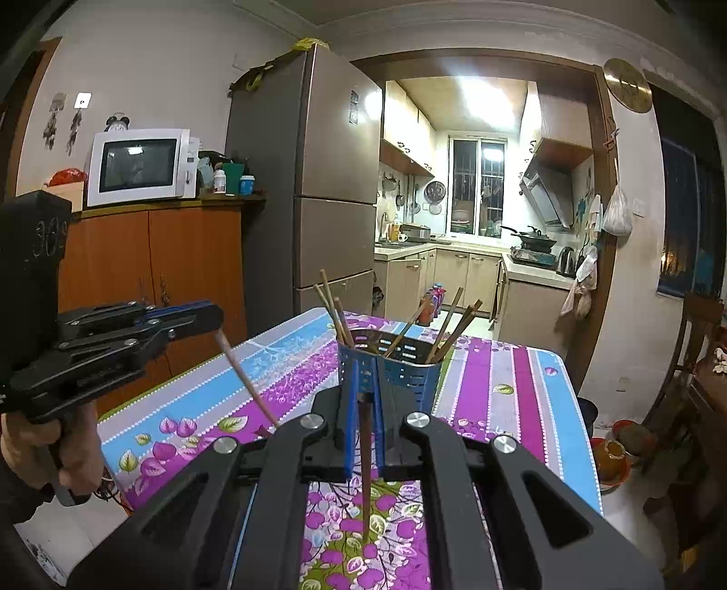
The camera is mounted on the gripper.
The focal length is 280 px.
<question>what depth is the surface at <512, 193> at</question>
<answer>3.00 meters.</answer>
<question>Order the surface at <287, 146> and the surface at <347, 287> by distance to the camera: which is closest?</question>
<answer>The surface at <287, 146>.</answer>
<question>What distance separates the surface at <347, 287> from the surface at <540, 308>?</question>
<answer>1.18 meters.</answer>
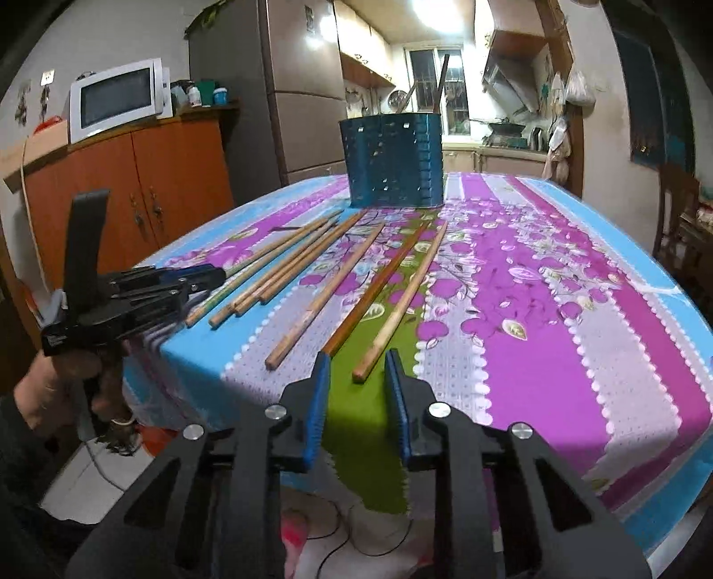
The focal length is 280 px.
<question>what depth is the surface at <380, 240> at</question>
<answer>0.28 meters.</answer>
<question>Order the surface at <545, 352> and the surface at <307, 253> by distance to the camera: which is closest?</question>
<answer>The surface at <545, 352>.</answer>
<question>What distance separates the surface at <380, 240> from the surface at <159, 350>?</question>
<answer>0.23 meters.</answer>
